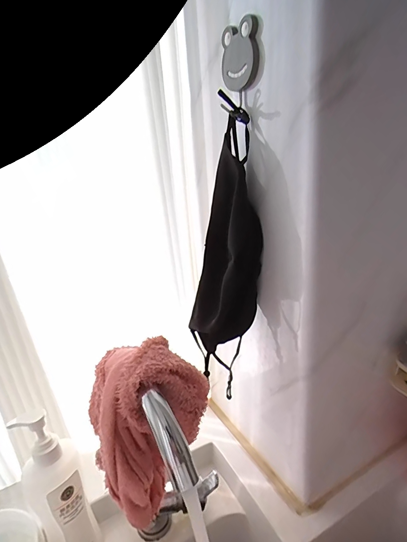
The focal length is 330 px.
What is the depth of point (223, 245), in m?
0.36
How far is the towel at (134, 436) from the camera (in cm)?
33.0
